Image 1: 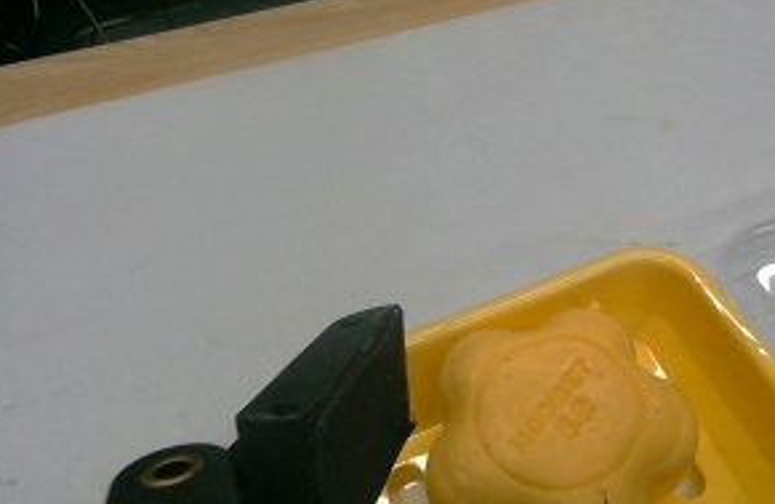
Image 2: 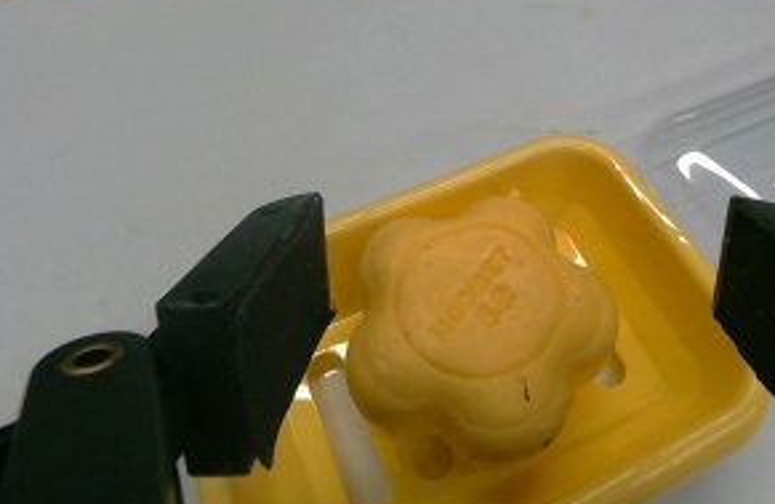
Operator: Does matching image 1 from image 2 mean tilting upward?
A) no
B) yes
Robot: B)
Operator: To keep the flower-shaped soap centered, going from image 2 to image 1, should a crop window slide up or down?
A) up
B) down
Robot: B)
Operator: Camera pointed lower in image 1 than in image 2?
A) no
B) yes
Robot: A)
